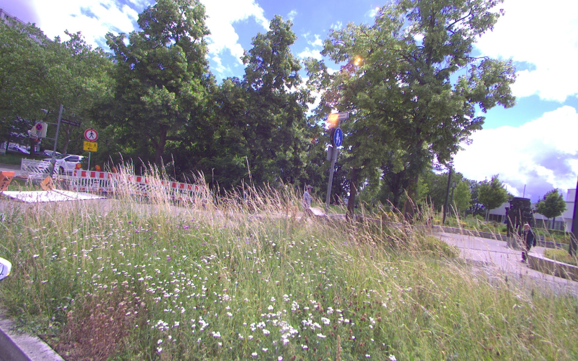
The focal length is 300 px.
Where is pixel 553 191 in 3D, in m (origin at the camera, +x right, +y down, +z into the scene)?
(28.03, 0.28, 31.69)

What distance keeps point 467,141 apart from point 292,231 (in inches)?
972

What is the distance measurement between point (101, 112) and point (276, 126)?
31.4 feet

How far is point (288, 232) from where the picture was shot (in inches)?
201

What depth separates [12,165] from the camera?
91.7 ft

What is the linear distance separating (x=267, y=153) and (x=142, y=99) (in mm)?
7170

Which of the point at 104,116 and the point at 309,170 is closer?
the point at 104,116

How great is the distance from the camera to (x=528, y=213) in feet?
65.7

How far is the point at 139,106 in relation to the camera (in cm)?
1565

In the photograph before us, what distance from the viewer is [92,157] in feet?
62.7

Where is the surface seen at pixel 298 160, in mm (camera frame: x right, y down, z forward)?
(554, -1826, 20261)

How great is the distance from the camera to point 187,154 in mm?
19668

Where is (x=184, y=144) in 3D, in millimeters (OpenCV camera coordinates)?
(-7708, -3119, 21669)

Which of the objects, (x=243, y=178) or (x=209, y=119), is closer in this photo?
(x=243, y=178)

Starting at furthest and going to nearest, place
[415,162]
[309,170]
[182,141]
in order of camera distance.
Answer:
1. [309,170]
2. [182,141]
3. [415,162]

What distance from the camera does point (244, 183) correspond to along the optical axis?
1674 centimetres

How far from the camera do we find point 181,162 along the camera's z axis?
66.5 ft

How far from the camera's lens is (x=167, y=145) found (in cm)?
2187

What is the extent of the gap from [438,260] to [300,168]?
619 inches

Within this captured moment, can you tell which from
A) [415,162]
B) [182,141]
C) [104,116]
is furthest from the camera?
[182,141]

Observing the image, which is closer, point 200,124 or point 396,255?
point 396,255

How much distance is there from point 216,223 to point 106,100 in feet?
46.8

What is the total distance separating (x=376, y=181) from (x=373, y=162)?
13.6 ft
